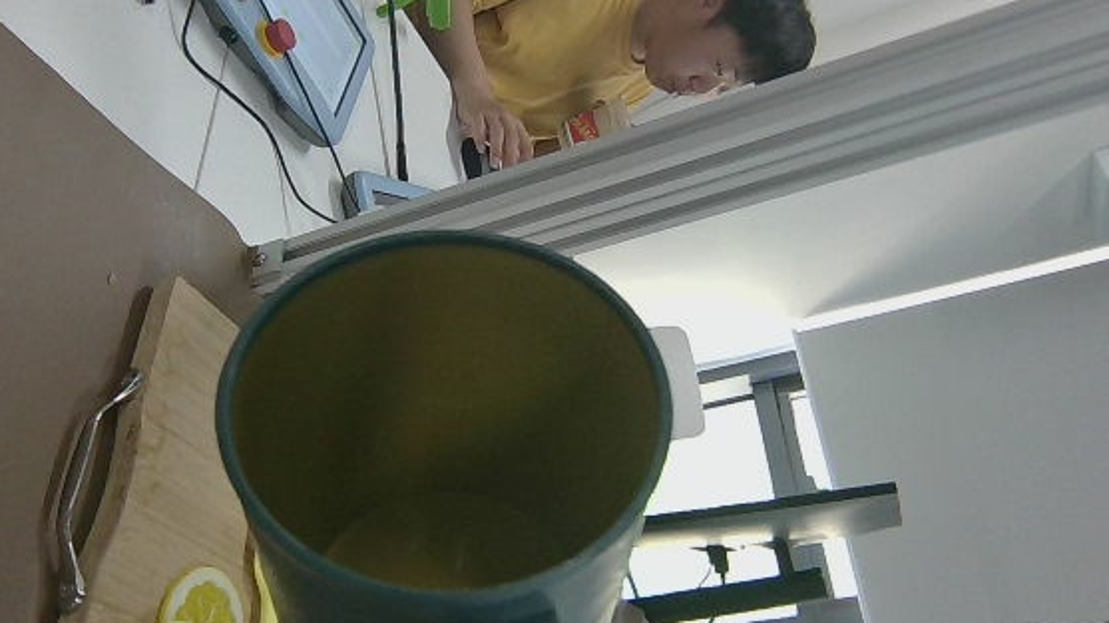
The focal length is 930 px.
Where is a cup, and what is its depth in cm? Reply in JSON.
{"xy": [443, 407], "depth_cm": 20.8}
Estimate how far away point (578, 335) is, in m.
0.180
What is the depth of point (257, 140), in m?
0.842
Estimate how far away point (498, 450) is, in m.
0.212
